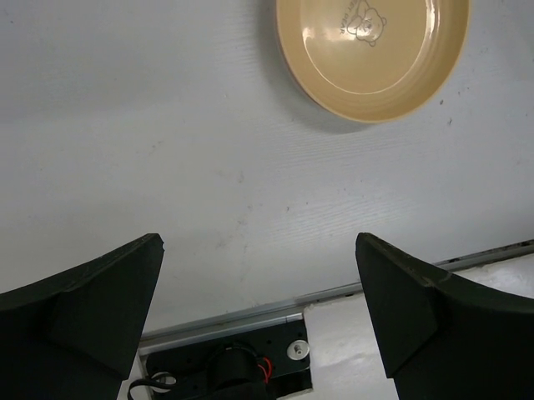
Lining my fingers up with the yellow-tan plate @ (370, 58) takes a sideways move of 11 cm right.
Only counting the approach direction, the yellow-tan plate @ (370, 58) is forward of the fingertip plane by 24 cm.
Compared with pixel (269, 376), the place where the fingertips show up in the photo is higher.
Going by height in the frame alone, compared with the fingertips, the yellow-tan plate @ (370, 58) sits higher.
